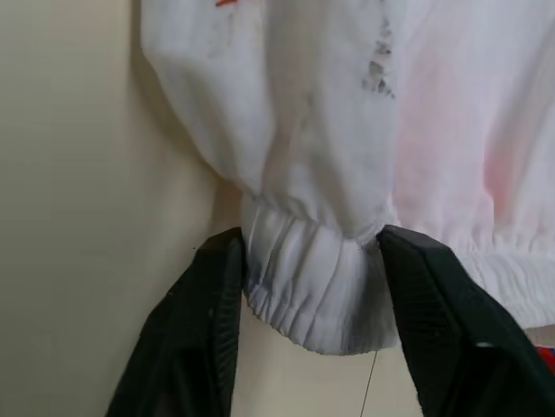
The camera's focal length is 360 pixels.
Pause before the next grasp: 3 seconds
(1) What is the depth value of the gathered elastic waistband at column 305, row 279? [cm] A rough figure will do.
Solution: 8 centimeters
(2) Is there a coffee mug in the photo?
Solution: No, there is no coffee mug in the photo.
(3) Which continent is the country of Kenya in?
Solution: Kenya is in Africa.
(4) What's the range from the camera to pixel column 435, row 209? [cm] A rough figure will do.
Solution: 11 centimeters
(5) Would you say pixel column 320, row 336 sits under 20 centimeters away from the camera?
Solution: Yep
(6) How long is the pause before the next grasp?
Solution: The pause is 3 seconds.
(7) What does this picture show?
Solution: Two black gripper fingers are positioned around the gathered edge of a white, marked piece of cloth on a pale surface.
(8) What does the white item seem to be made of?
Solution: Thin woven fabric
